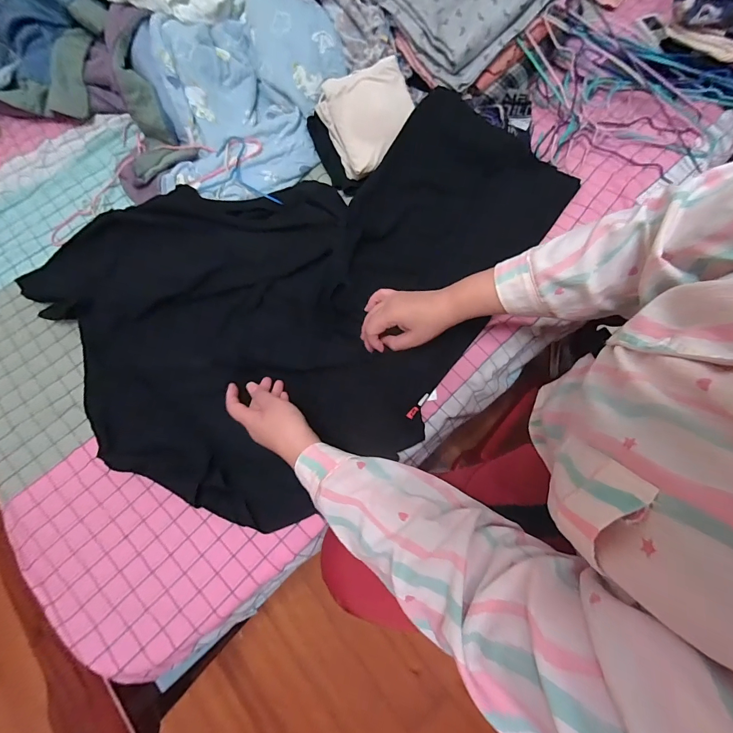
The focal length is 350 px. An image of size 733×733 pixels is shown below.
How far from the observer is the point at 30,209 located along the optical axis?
0.678 m

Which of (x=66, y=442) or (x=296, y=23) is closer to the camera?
(x=66, y=442)

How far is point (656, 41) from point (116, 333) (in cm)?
120.0

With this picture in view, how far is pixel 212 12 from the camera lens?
2.142ft

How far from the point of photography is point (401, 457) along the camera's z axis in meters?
0.538

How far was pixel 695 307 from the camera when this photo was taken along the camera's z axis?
0.805 feet

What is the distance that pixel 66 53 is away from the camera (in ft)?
2.216

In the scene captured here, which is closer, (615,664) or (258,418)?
(615,664)

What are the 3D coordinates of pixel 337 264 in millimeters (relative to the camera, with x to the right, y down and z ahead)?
(-51, -181, 614)

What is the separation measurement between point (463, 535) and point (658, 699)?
17.1cm

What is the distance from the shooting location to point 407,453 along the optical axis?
1.780ft

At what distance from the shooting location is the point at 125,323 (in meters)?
0.599

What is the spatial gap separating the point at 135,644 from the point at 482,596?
0.464 meters

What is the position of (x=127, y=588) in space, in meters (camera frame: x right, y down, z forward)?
(-0.320, 0.297, 0.492)

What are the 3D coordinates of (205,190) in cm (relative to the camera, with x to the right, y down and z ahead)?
(-28.9, -31.9, 63.0)

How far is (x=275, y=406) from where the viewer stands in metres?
0.460

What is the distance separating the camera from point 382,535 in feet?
1.152

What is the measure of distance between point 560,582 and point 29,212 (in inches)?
39.38

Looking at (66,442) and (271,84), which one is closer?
(66,442)

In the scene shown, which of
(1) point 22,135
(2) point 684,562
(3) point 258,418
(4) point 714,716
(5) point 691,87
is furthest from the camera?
(1) point 22,135

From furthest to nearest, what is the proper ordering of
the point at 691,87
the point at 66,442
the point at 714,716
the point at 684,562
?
the point at 691,87, the point at 66,442, the point at 684,562, the point at 714,716

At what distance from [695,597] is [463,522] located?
0.190 m

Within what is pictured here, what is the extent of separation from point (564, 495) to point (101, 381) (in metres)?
0.653
